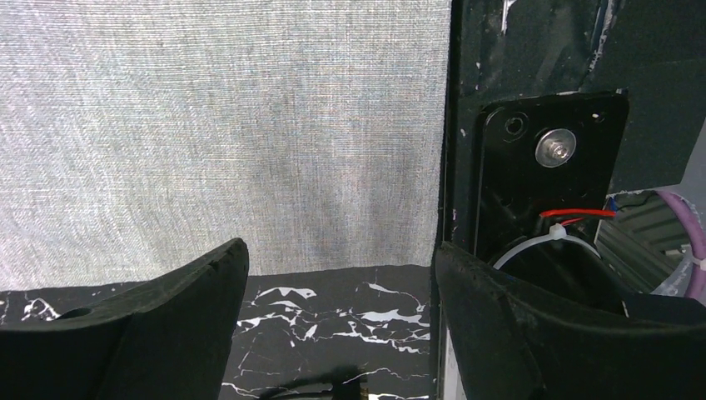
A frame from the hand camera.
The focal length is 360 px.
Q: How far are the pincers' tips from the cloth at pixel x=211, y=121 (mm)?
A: 82
